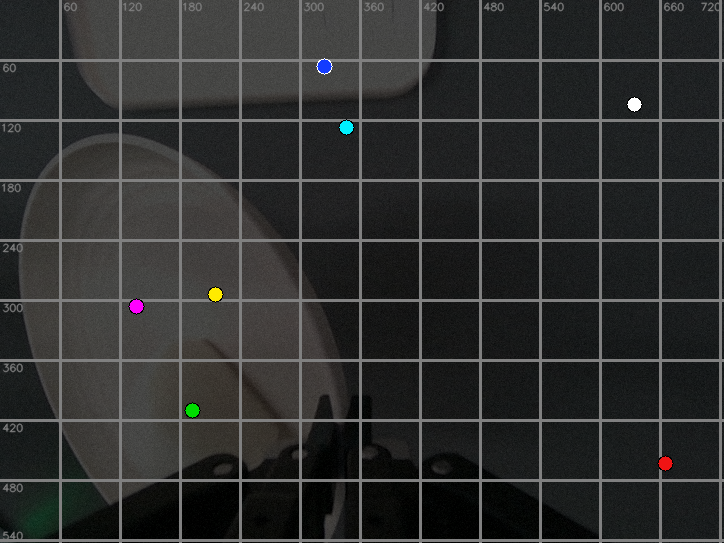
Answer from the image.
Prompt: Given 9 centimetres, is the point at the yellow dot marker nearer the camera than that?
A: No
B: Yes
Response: A: No

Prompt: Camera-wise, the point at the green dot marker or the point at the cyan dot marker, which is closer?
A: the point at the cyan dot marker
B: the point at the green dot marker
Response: B: the point at the green dot marker

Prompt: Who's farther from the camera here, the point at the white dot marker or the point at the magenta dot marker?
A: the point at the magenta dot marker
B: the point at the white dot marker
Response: B: the point at the white dot marker

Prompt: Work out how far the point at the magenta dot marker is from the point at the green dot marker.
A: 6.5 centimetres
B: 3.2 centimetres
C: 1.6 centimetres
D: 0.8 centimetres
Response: A: 6.5 centimetres

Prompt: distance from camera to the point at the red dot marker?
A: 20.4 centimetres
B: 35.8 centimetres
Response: B: 35.8 centimetres

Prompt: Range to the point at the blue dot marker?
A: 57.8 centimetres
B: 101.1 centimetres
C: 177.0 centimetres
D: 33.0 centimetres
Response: D: 33.0 centimetres

